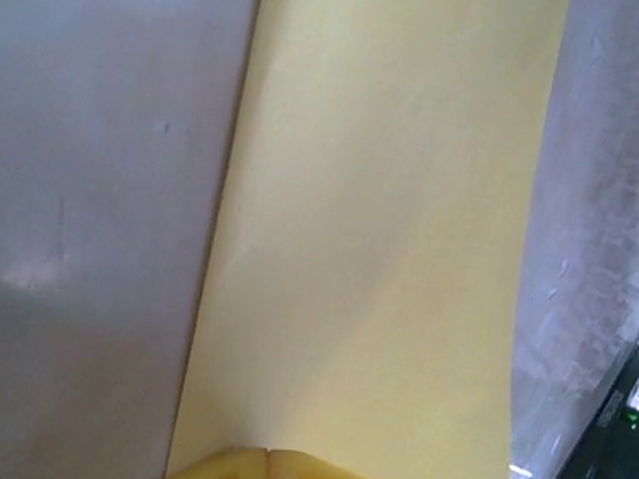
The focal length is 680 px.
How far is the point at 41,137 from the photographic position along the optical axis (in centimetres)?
5.4

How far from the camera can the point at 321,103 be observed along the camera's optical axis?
3.37 inches

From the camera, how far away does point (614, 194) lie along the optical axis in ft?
0.855

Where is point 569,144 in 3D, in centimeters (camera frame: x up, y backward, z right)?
(2.6, -18.9, 6.8)

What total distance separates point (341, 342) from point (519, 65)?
7.0 cm

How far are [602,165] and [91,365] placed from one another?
0.203 m

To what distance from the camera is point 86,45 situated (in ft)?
0.181

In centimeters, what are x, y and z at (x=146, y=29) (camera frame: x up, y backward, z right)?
(1.9, -6.0, -1.6)

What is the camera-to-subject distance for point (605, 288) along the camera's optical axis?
0.306m

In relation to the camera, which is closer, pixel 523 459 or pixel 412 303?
pixel 412 303

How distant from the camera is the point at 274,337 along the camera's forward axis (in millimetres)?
92

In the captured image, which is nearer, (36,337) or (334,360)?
(36,337)

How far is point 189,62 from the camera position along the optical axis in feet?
0.214

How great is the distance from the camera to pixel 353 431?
0.400 ft

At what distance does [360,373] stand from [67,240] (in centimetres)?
7.0

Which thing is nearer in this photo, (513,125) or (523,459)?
(513,125)

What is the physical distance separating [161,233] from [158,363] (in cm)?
1.6

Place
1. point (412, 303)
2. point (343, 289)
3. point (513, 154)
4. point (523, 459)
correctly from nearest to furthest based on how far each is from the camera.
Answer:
1. point (343, 289)
2. point (412, 303)
3. point (513, 154)
4. point (523, 459)

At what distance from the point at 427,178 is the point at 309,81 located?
1.61 inches

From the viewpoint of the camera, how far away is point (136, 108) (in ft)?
0.201

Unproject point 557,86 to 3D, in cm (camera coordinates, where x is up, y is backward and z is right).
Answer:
(3.7, -16.5, 5.6)

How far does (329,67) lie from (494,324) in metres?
0.104

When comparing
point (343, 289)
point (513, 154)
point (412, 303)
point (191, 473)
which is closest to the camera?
point (191, 473)
